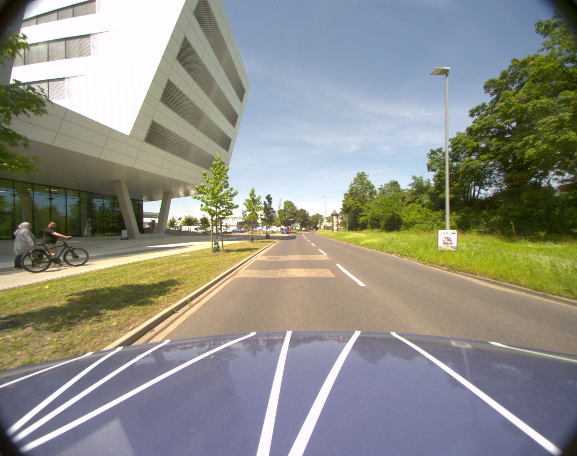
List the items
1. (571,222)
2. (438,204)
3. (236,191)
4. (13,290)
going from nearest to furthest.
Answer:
(13,290)
(236,191)
(571,222)
(438,204)

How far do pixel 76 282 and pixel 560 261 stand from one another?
13.2m

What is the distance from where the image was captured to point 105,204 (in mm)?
27916

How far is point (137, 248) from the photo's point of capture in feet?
56.5

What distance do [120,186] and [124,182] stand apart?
2.10 ft

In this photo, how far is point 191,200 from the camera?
11061mm

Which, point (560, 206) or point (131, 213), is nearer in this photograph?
point (560, 206)

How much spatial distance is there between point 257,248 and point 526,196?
2172 cm

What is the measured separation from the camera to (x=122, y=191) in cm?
2289

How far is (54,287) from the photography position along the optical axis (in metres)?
5.44

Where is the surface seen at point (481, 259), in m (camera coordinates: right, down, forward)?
(6.42, 0.98, 6.77)

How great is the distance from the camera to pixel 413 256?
961cm

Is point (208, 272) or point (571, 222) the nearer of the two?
point (208, 272)

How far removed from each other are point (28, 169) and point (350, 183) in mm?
64479

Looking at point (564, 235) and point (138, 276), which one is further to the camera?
point (564, 235)

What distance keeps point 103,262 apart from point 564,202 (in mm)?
30518

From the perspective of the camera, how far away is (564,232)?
14.5 metres

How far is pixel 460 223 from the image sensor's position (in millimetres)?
23802

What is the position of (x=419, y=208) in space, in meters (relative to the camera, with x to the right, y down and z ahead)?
(22.51, -3.76, 35.09)

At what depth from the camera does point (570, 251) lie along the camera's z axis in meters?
9.18

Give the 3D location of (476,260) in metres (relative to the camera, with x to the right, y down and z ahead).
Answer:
(6.36, 1.04, 6.89)

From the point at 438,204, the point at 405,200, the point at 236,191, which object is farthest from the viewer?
the point at 405,200

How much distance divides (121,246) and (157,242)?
124 inches
